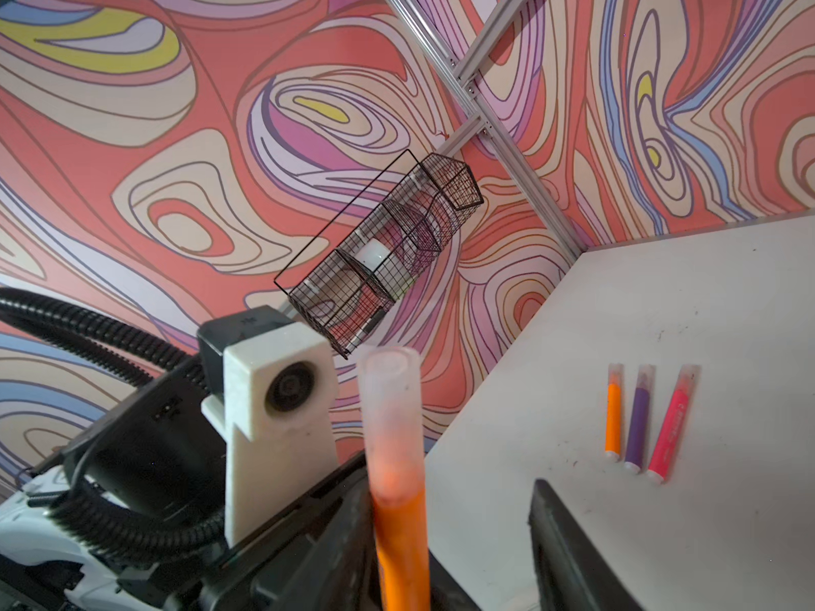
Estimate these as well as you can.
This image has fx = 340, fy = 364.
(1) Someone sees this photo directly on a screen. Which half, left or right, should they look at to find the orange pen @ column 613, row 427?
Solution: right
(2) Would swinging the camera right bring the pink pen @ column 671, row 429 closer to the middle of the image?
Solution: yes
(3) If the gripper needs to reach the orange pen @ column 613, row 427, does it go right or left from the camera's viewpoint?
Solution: right
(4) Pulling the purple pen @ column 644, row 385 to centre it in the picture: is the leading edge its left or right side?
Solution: left
